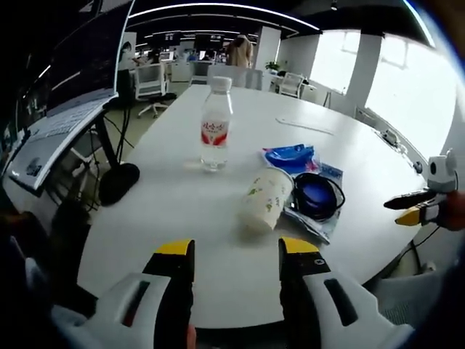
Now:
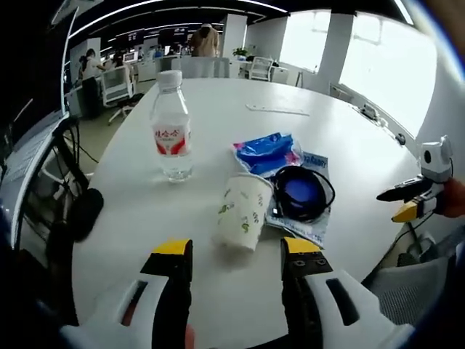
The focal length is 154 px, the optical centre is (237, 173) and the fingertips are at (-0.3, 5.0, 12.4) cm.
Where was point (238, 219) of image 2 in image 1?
[264, 200]
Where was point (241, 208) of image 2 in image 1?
[267, 192]
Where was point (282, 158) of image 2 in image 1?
[303, 166]
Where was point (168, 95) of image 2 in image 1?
[218, 96]
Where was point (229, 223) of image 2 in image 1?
[255, 203]
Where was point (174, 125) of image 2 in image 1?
[221, 120]
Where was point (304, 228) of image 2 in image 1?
[315, 225]
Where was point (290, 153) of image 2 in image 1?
[311, 162]
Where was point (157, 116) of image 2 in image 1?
[207, 111]
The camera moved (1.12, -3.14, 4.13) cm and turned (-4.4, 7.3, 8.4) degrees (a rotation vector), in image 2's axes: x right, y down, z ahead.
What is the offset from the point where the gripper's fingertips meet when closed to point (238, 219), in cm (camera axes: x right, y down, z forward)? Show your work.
Match in image 1: (264, 200)
Lens distortion: small
Corrected for the turn = (264, 200) rotated by (4.4, -7.3, -8.4) degrees = (247, 185)
Parallax in y = 185 − 219 = -34 px
Pixels from centre = 185 − 173 = 12 px
Depth = (focal length × move down − pixels from centre × move ahead) ÷ parallax = (154 × (-3.14) − 12 × 4.13) ÷ (-34) = (-483.56 − 49.56) ÷ (-34) = -533.12 ÷ (-34) = 15.7 cm
Right of the camera = (x − centre x) × depth ÷ focal length = (238 − 237) × 15.7 ÷ 154 = 0.1 cm
Down from the camera = (y − centre y) × depth ÷ focal length = (219 − 173) × 15.7 ÷ 154 = 4.7 cm
Offset = (right, down, depth) − fingertips = (0.1, 4.7, 15.7) − (-0.3, 5.0, 12.4) = (0.4, -0.3, 3.3) cm
Between the fingers? no
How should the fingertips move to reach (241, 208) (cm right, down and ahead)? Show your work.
Match in image 1: (267, 192)
Lens distortion: small
Corrected for the turn = (267, 192) rotated by (4.4, -7.3, -8.4) degrees = (249, 177)
Parallax in y = 177 − 208 = -31 px
Pixels from centre = 177 − 173 = 4 px
Depth = (focal length × move down − pixels from centre × move ahead) ÷ parallax = (154 × (-3.14) − 4 × 4.13) ÷ (-31) = (-483.56 − 16.52) ÷ (-31) = -500.08 ÷ (-31) = 16.1 cm
Right of the camera = (x − centre x) × depth ÷ focal length = (241 − 237) × 16.1 ÷ 154 = 0.4 cm
Down from the camera = (y − centre y) × depth ÷ focal length = (208 − 173) × 16.1 ÷ 154 = 3.7 cm
Offset = (right, down, depth) − fingertips = (0.4, 3.7, 16.1) − (-0.3, 5.0, 12.4) = (0.7, -1.3, 3.7) cm
Between the fingers? no
